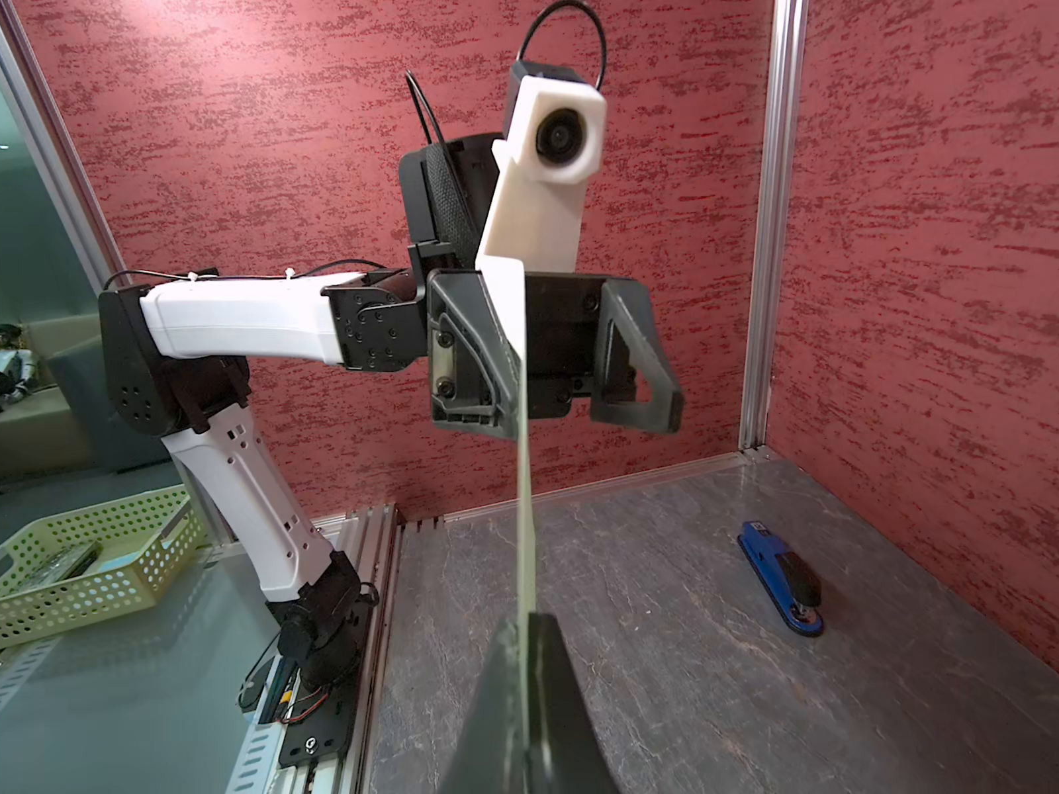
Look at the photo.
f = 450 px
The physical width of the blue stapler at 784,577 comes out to 6.1cm.
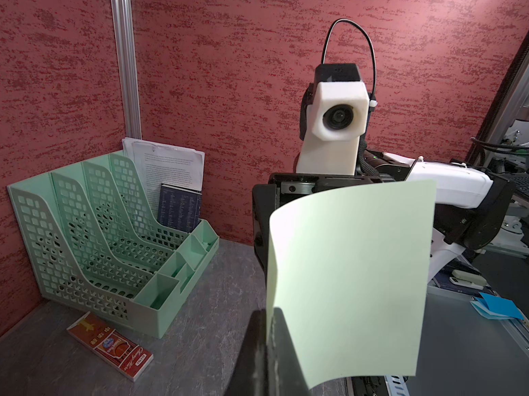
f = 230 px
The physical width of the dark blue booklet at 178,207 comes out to 13.3cm.
